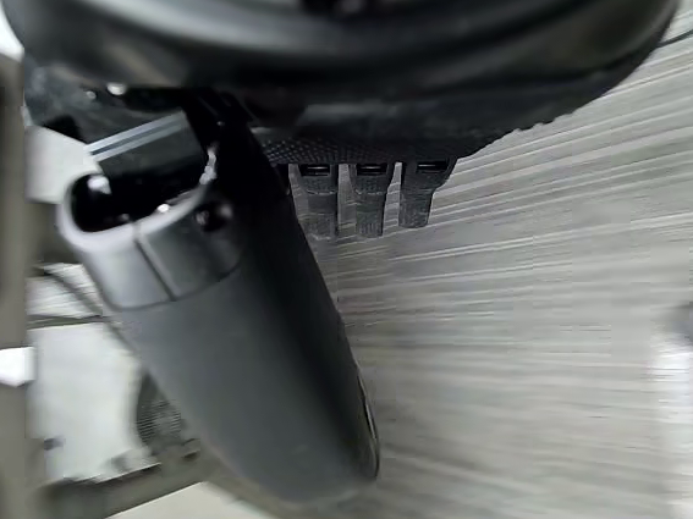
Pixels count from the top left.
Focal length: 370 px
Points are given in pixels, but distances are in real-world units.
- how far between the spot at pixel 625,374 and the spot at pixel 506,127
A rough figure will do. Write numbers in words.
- Fifty-nine centimetres.
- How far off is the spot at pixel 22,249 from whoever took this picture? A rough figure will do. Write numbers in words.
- Thirty-three centimetres.
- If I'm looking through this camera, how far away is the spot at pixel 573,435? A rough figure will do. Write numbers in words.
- Fifty-four centimetres.
